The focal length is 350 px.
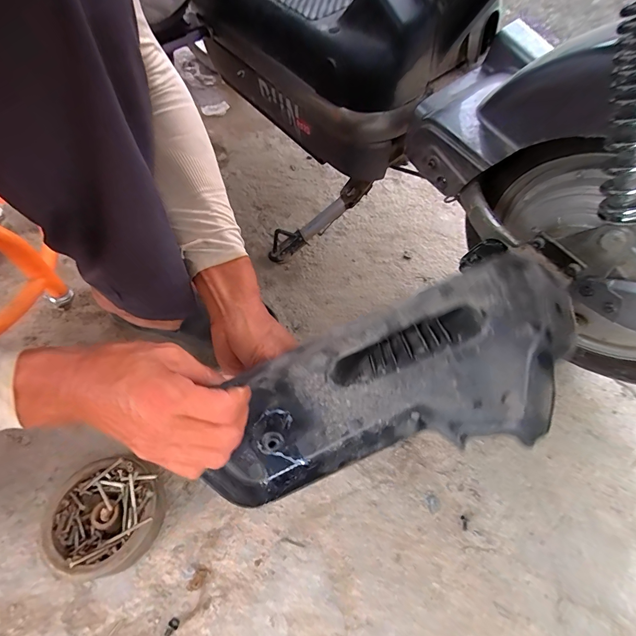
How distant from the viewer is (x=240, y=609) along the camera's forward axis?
35.5cm

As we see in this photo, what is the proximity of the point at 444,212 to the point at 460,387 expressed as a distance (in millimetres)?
533

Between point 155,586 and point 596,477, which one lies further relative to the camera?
point 596,477

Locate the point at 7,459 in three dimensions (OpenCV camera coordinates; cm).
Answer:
(-37.3, 17.1, 42.0)

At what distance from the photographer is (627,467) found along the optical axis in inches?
17.73

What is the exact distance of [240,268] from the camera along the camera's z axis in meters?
0.366

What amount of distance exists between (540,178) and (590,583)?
450mm

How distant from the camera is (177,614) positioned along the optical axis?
0.351 m

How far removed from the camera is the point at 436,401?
0.299 meters

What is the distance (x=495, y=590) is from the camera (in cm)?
37.4

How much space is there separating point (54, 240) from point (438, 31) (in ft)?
1.523

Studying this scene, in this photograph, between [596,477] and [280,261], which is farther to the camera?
[280,261]

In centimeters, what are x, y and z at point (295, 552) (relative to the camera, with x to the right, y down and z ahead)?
(-2.5, 25.7, 38.3)

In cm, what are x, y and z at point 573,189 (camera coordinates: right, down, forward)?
(27.2, -13.7, 37.2)

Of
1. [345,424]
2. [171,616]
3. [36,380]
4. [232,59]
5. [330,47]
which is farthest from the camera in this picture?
[232,59]

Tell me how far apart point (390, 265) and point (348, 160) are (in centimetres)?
20.2

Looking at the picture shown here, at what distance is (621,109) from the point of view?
24.0cm

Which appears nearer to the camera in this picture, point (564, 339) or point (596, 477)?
point (564, 339)

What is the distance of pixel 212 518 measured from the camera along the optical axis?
0.398 m

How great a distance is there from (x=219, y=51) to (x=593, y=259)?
2.225 ft

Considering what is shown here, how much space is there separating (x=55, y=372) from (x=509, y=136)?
467 mm

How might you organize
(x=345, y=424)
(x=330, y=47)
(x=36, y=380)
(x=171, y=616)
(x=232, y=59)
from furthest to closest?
(x=232, y=59)
(x=330, y=47)
(x=171, y=616)
(x=345, y=424)
(x=36, y=380)

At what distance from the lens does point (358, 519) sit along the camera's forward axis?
0.406 meters
